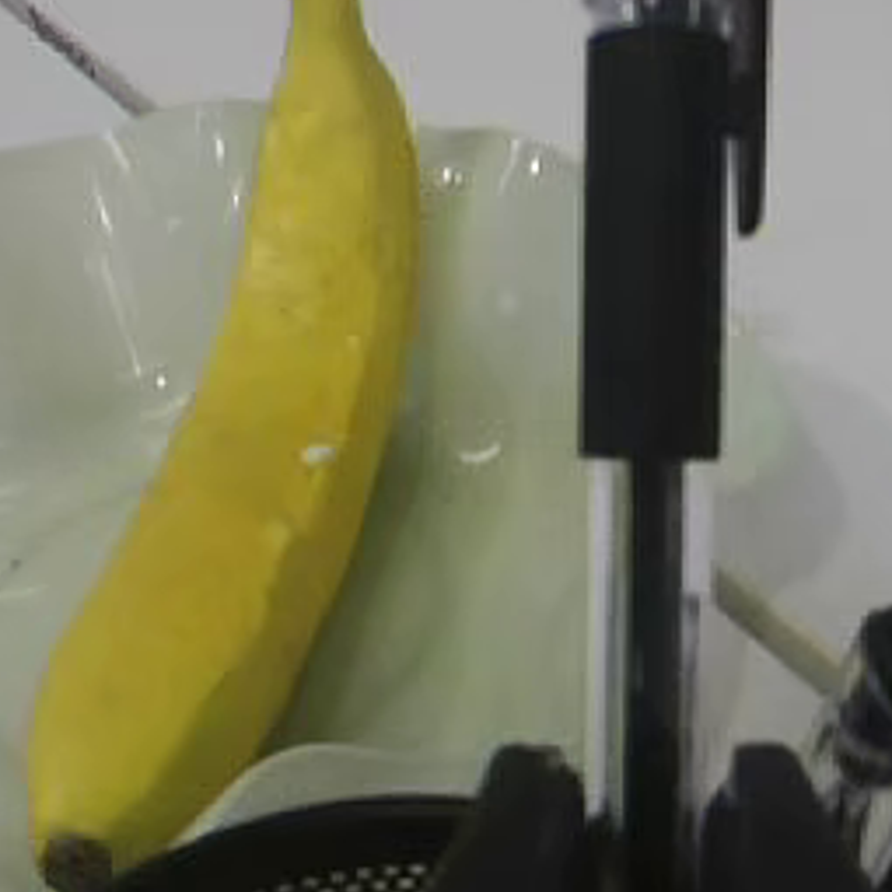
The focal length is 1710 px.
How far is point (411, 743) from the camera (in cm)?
31.5
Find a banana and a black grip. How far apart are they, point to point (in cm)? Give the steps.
Banana: at (173, 669), depth ≈ 28.1 cm
Black grip: at (655, 187), depth ≈ 10.1 cm
Offset across the image ≈ 9.5 cm
Depth offset = 28.1 - 10.1 = 18.0 cm
Total distance = √(offset across the image² + depth offset²) = √(9.5² + 18.0²) = 20.4 cm
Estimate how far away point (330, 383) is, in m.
0.350
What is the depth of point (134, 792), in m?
0.265
